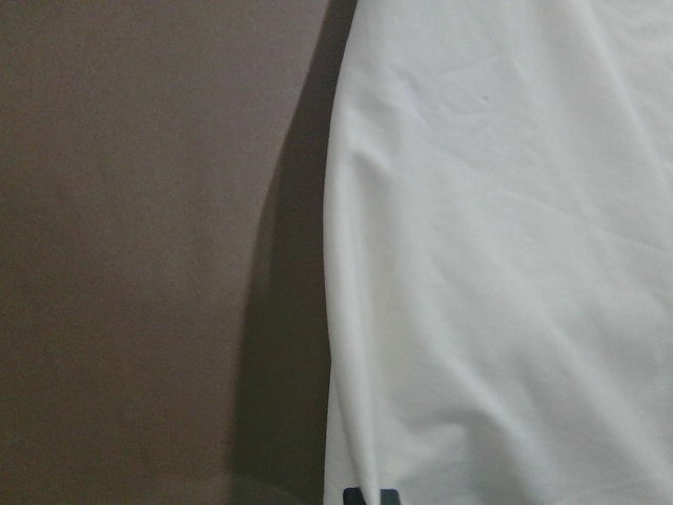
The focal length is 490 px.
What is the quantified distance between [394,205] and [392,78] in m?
0.048

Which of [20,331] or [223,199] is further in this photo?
[223,199]

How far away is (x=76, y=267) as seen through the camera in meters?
0.145

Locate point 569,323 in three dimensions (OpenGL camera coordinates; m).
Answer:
(0.100, -0.029, -0.211)

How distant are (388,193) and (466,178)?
0.118 ft

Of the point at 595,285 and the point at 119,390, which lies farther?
the point at 595,285

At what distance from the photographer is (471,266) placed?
0.604 ft

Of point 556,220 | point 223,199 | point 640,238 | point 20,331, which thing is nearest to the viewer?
point 20,331

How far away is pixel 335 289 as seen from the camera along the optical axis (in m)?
0.163

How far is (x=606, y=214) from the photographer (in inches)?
8.78

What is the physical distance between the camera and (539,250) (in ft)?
0.664

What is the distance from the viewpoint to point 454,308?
17.9 cm

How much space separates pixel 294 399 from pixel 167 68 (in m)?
0.118

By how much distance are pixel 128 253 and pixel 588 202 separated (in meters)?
0.190

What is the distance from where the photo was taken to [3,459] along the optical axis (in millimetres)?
135

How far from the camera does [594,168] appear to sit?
0.222m

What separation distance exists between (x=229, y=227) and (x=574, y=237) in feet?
0.490

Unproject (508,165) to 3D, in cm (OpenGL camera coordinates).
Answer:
(7.0, 3.7, -20.0)

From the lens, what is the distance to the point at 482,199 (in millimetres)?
192

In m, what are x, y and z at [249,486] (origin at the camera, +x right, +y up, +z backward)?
(-0.029, -0.076, -0.160)

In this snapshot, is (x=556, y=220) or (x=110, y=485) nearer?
(x=110, y=485)

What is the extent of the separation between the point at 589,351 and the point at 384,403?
0.107 metres

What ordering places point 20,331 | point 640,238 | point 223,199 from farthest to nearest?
point 640,238, point 223,199, point 20,331
